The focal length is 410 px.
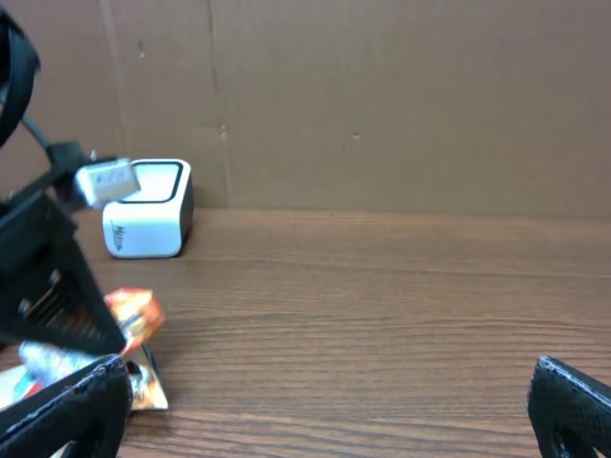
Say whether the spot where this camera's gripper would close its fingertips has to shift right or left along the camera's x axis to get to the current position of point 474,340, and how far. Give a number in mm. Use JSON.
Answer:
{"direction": "right", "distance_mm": 150}

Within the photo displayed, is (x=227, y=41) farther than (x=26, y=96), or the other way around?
(x=227, y=41)

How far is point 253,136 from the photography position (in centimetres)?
60.3

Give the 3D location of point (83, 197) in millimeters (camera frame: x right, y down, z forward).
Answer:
(-136, -19, 260)

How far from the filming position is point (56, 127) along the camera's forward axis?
62.6 cm

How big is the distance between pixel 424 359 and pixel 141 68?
20.43 inches

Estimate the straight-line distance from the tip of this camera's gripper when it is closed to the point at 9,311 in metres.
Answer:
0.208

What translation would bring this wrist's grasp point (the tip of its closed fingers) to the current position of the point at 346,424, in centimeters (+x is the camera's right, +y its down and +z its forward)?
(2.5, 10.6, 20.1)

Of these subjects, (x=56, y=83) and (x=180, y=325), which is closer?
(x=180, y=325)

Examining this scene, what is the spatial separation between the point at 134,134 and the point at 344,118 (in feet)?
1.014

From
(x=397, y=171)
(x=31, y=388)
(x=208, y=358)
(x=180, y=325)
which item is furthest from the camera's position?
(x=397, y=171)

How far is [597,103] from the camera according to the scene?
0.535 metres

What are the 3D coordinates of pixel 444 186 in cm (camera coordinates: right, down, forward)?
(20.9, -6.4, 60.8)

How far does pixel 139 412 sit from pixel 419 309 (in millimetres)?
265

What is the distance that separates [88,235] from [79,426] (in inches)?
21.79

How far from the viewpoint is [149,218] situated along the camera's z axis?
49.3 centimetres

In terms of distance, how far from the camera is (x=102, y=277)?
0.476 m

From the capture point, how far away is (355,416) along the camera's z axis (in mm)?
301

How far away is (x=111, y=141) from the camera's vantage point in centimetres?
62.7

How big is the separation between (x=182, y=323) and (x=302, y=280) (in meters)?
0.135

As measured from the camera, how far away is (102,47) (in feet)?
1.870

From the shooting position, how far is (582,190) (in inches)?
23.17

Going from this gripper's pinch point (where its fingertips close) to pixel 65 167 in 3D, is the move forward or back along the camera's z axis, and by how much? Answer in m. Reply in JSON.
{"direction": "forward", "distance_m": 0.162}

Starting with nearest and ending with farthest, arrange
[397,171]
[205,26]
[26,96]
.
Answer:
[26,96]
[205,26]
[397,171]

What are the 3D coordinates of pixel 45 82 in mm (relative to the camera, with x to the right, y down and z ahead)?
(-366, -208, 597)

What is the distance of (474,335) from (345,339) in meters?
0.120

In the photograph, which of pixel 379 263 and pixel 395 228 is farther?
pixel 395 228
